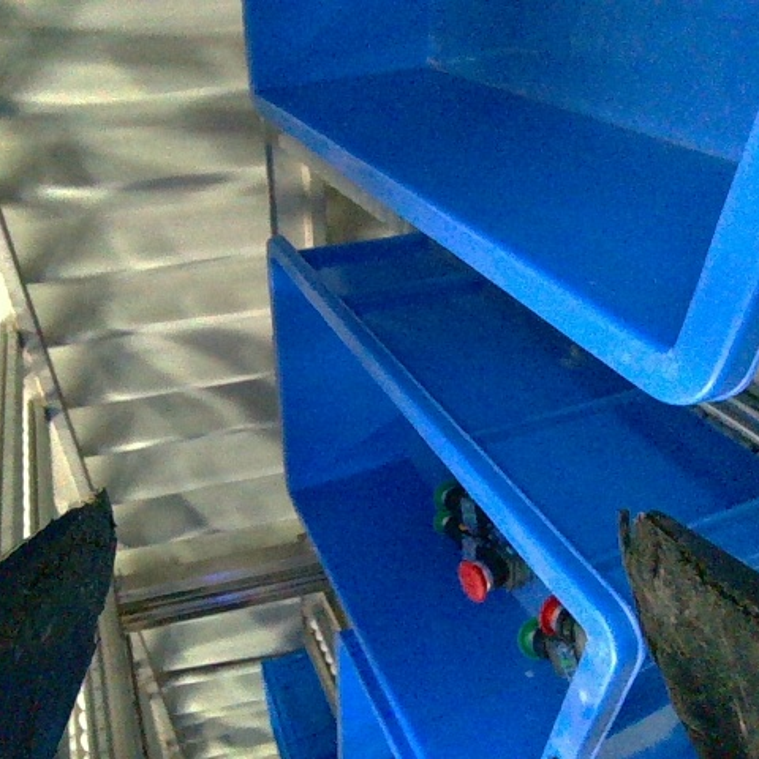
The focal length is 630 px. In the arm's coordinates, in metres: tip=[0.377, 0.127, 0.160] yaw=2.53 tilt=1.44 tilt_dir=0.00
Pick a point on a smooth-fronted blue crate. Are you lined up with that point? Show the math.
Smooth-fronted blue crate: pixel (598, 106)
Where the gripper would land if lowered straight down: right of the picture
Error right in the picture ≈ -0.288 m
Error up in the picture ≈ -0.190 m
Picture right, in the arm's axes = (cos(yaw), sin(yaw)) = (cos(2.53), sin(2.53)) = (-0.819, 0.574)
Picture up, in the arm's axes = (-sin(yaw), cos(yaw)) = (-0.574, -0.819)
Move = error right × picture right + error up × picture up = -0.288 × (-0.819, 0.574) + (-0.190) × (-0.574, -0.819) = (0.345, -0.010) m
New position = tip + move = (0.377, 0.127) + (0.345, -0.010) = (0.722, 0.117) m
Distance to move = √(0.345² + (-0.010)²) = 0.345 m
Lined up (within 0.02 m)? 0.345 ≥ 0.02, so no
